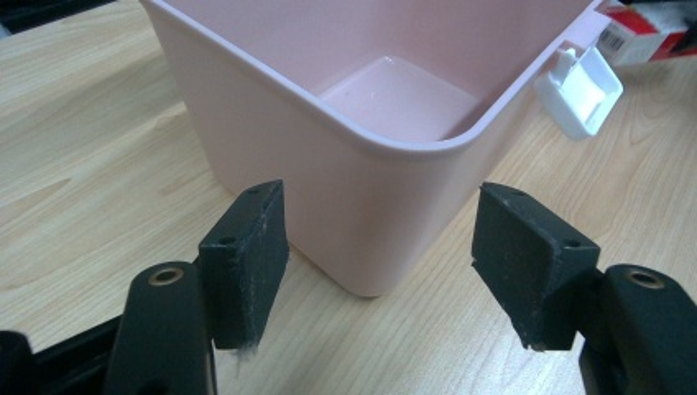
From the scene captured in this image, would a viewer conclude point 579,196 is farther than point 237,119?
Yes

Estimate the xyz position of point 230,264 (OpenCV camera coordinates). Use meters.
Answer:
(-0.023, 0.013, 0.070)

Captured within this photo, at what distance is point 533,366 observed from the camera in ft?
0.599

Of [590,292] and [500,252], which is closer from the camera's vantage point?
[590,292]

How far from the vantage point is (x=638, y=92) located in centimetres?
32.9

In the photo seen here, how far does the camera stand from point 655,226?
0.787 ft

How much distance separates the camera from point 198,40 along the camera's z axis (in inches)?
5.12

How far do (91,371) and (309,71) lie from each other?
253 millimetres

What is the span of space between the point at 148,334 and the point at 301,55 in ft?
0.794

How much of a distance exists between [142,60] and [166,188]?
15.3cm

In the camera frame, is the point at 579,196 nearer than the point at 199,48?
No

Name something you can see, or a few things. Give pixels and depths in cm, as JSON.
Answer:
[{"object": "pink box", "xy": [362, 165], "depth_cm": 11.0}]

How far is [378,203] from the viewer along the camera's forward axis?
0.122 m

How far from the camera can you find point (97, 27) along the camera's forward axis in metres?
0.338

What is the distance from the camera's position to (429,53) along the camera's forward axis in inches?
12.44

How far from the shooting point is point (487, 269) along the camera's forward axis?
0.098m

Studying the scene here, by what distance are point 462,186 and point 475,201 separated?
3.53 inches

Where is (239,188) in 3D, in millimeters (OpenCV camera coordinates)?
(-64, -5, 212)
